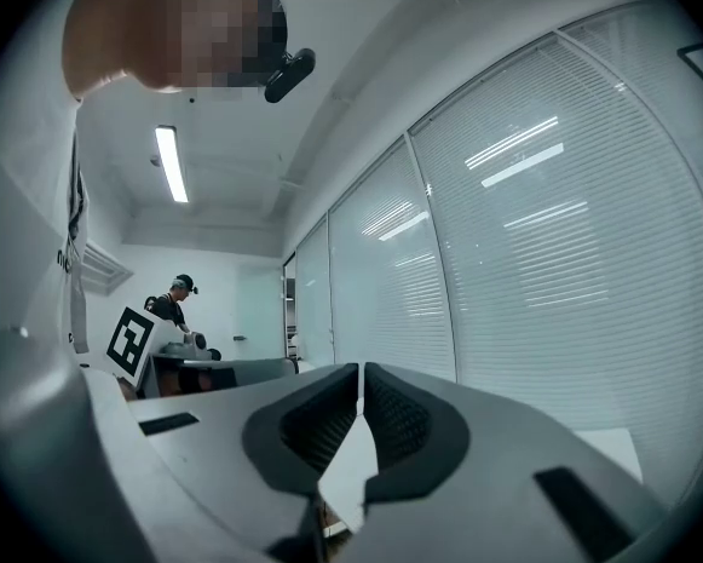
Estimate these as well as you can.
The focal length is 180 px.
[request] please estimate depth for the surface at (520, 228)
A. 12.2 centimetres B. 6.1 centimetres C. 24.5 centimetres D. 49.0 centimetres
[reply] D. 49.0 centimetres
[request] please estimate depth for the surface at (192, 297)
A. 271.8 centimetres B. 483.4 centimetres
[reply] A. 271.8 centimetres
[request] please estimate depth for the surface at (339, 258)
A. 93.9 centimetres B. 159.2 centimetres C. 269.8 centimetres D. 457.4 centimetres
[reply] B. 159.2 centimetres
